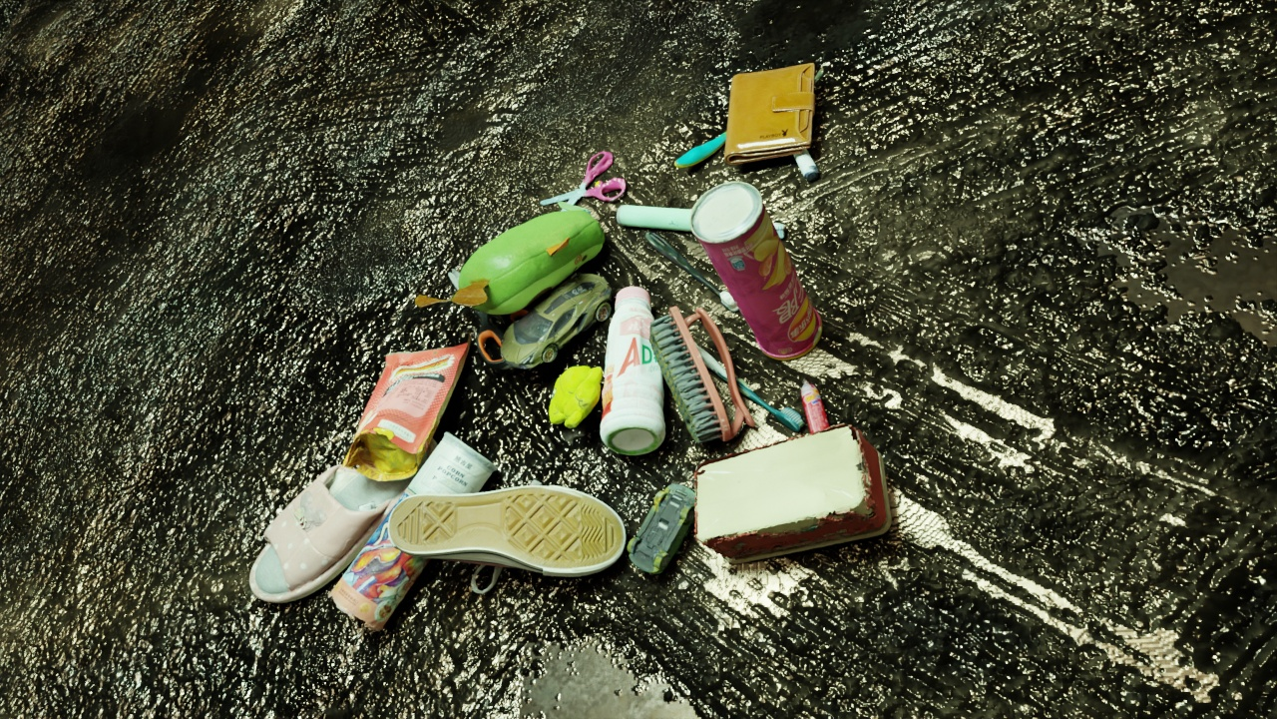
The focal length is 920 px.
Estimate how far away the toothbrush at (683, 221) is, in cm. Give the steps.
Edges: (616, 215), (786, 227)
Actual size parallel to the image plane ≈ 20.3 cm
Apparent size = √((786 − 616)² + (227 − 215)²) = 170 px
Depth = focal length × actual size / apparent size = 920 × 20.3 / 170 = 109.9 cm
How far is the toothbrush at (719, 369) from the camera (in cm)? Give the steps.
Edges: (700, 353), (802, 427)
Actual size parallel to the image plane ≈ 13.3 cm
Apparent size = √((802 − 700)² + (427 − 353)²) = 126 px
Depth = focal length × actual size / apparent size = 920 × 13.3 / 126 = 97.1 cm
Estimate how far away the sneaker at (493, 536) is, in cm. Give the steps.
Edges: (391, 513), (626, 541)
Actual size parallel to the image plane ≈ 24.4 cm
Apparent size = √((626 − 391)² + (541 − 513)²) = 237 px
Depth = focal length × actual size / apparent size = 920 × 24.4 / 237 = 94.7 cm
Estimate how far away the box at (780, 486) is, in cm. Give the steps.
Edges: (694, 512), (885, 474)
Actual size parallel to the image plane ≈ 17.6 cm
Apparent size = √((885 − 694)² + (512 − 474)²) = 195 px
Depth = focal length × actual size / apparent size = 920 × 17.6 / 195 = 83.0 cm
